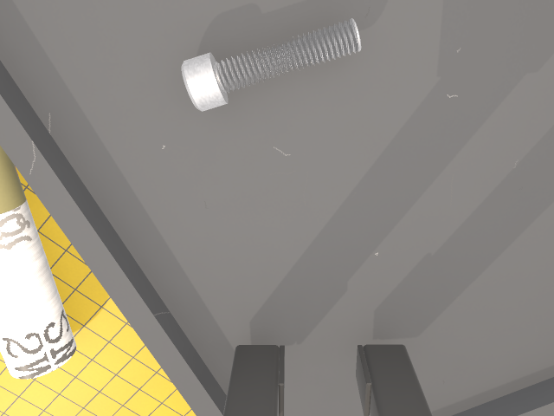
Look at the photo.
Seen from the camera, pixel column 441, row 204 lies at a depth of 0.129 metres.
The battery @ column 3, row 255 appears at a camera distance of 0.118 metres.
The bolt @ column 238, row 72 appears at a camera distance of 0.106 metres.
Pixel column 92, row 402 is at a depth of 0.157 metres.
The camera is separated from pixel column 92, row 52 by 0.113 metres.
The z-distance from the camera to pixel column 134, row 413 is 0.159 metres.
